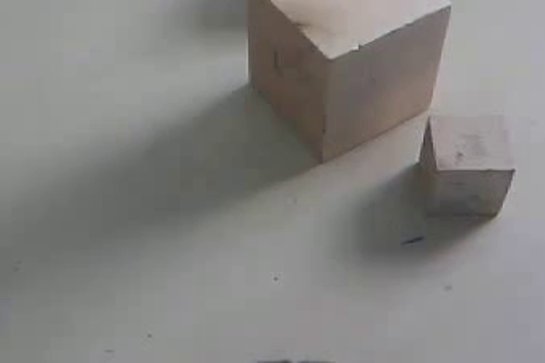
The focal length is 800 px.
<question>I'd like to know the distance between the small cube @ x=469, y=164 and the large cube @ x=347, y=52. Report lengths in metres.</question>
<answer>About 0.084 metres</answer>
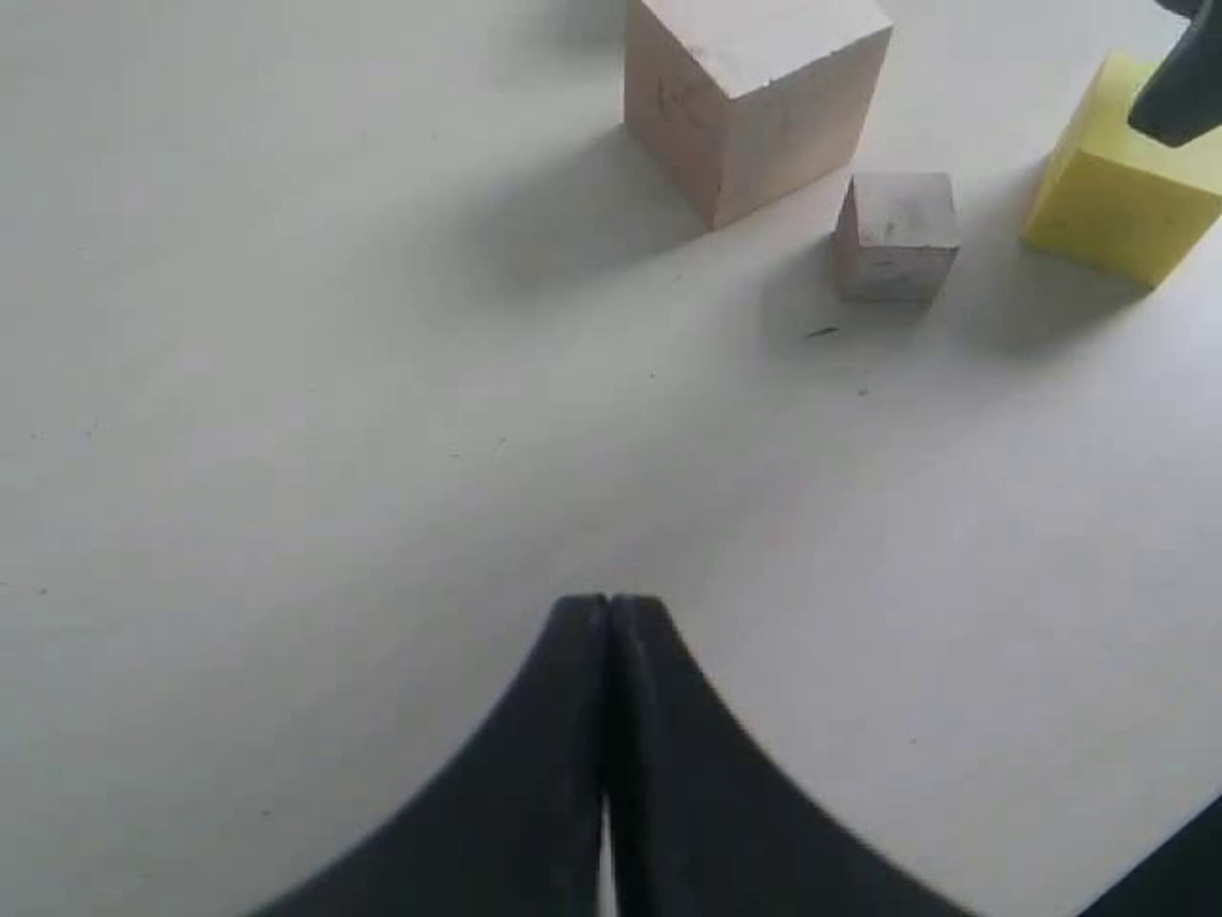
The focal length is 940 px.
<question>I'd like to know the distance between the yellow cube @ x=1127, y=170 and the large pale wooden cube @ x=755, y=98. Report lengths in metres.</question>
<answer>About 0.149 metres</answer>
